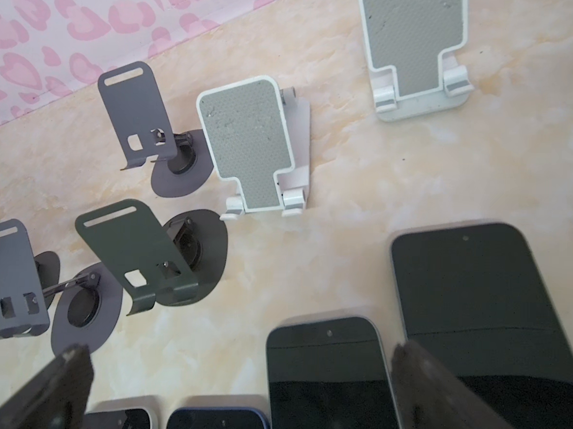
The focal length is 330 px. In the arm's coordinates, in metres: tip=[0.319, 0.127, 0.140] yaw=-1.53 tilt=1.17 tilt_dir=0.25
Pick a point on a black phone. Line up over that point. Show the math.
Black phone: at (333, 409)
Where the gripper would land: (332, 399)
Error right in the picture ≈ 0.000 m
Error up in the picture ≈ -0.004 m
Picture right, in the arm's axes = (cos(yaw), sin(yaw)) = (cos(-1.53), sin(-1.53)) = (0.041, -0.999)
Picture up, in the arm's axes = (-sin(yaw), cos(yaw)) = (0.999, 0.041)
Move = error right × picture right + error up × picture up = 0.000 × (0.041, -0.999) + (-0.004) × (0.999, 0.041) = (-0.004, 0.000) m
Goal = tip + move = (0.319, 0.127) + (-0.004, 0.000) = (0.315, 0.127) m
Distance to move = √((-0.004)² + 0.000²) = 0.004 m
Lined up already (within 0.02 m)? 0.004 < 0.02, so yes
